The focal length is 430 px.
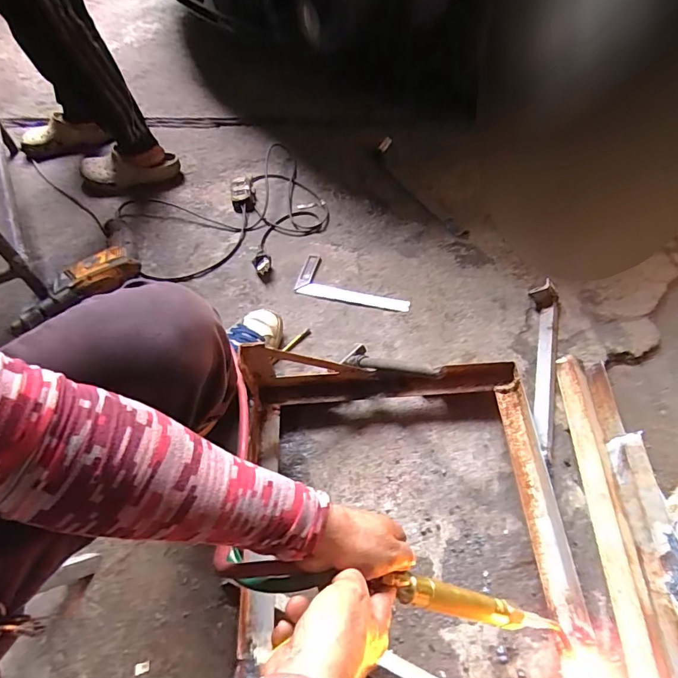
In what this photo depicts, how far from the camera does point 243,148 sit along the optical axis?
1310 mm

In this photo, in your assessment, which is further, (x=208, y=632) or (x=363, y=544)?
(x=208, y=632)

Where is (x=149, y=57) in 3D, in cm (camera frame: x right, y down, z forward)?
(-77.2, -114.8, 176.8)

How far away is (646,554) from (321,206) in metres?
0.955

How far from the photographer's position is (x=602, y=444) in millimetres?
730

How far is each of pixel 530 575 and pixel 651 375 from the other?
0.485 metres

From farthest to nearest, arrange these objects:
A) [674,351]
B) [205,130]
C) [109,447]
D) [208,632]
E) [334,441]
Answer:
[205,130] → [674,351] → [334,441] → [208,632] → [109,447]

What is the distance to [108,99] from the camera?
3.490 ft

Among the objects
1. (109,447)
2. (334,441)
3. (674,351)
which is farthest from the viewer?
(674,351)

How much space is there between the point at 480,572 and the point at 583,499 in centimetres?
21.5

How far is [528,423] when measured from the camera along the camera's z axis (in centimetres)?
71.6

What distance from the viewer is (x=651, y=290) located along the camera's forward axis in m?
0.951

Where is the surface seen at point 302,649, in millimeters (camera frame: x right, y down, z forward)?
(-23, 195, 273)

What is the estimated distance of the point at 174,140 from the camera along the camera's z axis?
4.577 ft

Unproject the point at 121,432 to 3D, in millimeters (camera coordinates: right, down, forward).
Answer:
(-137, 59, 273)

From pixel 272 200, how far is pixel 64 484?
98.9 cm

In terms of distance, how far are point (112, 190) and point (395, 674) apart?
129.4 cm

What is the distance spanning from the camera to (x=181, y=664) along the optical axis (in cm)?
58.2

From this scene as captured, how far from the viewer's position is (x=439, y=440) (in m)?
0.753

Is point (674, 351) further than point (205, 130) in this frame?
No

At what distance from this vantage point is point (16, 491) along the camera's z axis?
0.821ft

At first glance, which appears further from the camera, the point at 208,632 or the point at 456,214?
the point at 456,214

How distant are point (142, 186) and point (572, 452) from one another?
122.5 cm
